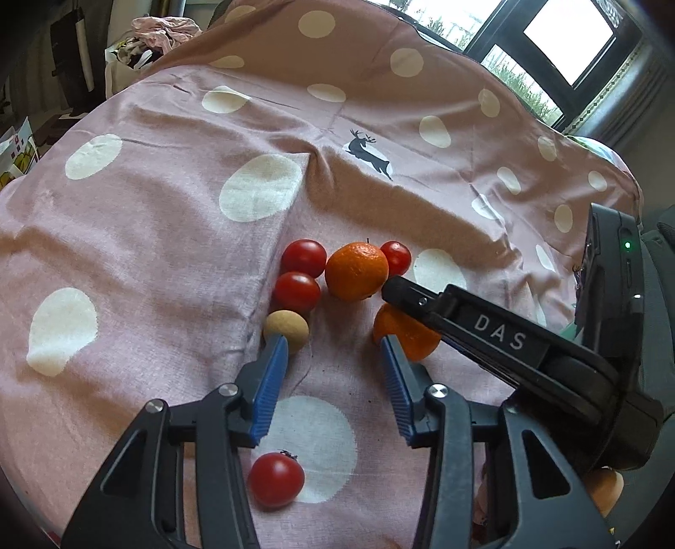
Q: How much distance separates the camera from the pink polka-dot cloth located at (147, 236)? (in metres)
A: 0.144 m, roughly.
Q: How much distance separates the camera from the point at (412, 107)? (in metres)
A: 0.372 m, roughly.
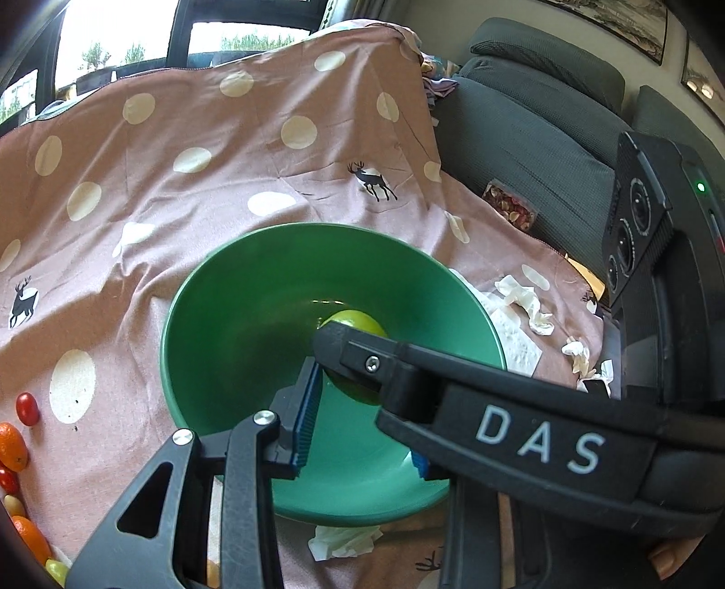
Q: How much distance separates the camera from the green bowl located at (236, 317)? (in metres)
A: 0.180 m, roughly.
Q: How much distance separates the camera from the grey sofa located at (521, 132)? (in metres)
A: 0.519 m, roughly.
